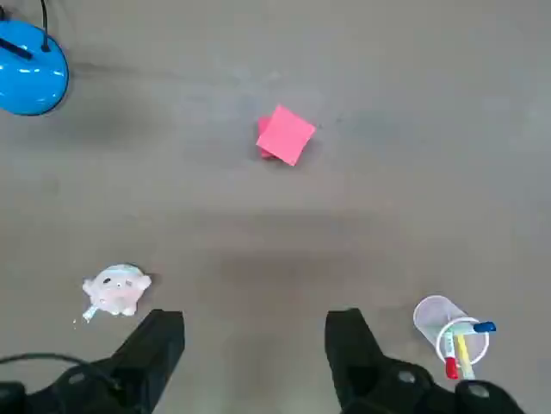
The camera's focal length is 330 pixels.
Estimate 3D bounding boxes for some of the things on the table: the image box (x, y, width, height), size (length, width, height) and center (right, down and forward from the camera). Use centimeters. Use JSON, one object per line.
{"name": "pink plush toy", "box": [83, 264, 69, 58], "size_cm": [10.1, 8.5, 5.3], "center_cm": [-27.0, 14.1, 57.4]}

